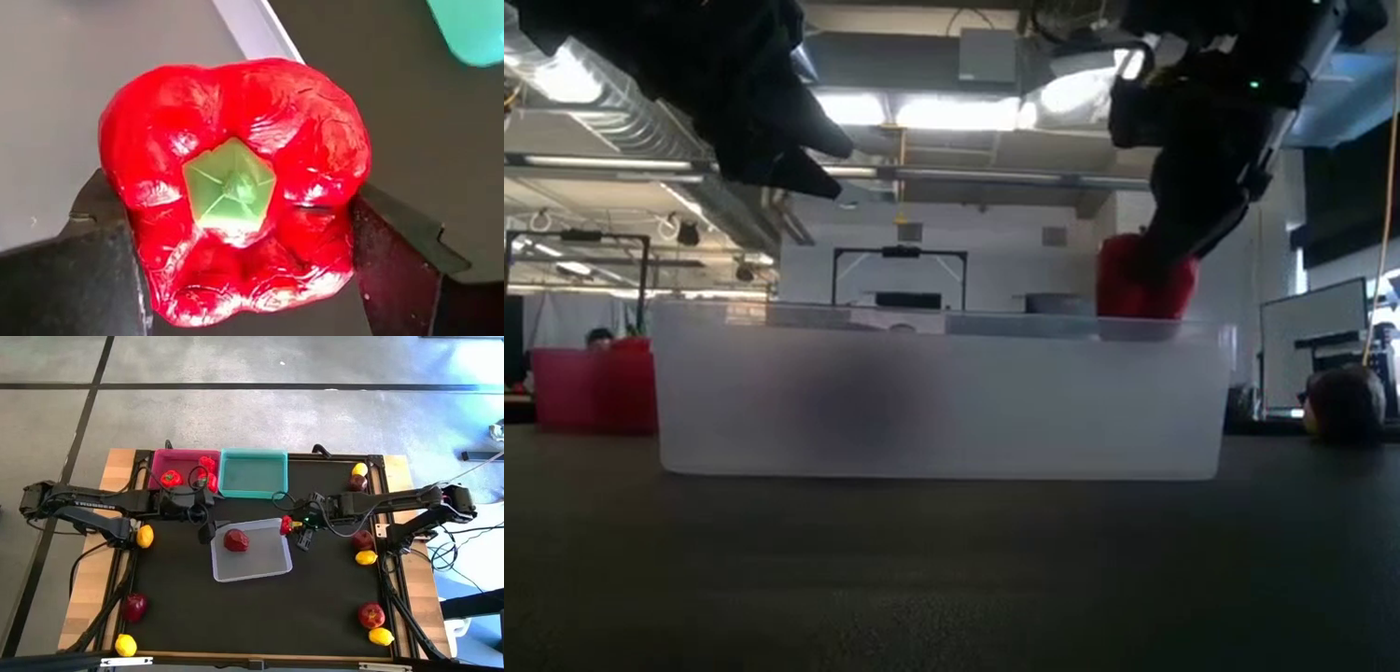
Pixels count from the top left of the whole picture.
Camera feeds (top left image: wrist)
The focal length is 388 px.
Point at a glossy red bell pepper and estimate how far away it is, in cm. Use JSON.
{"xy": [237, 186], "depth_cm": 9.3}
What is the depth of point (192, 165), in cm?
9.6
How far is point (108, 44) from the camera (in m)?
0.245
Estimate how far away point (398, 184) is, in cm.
23.9
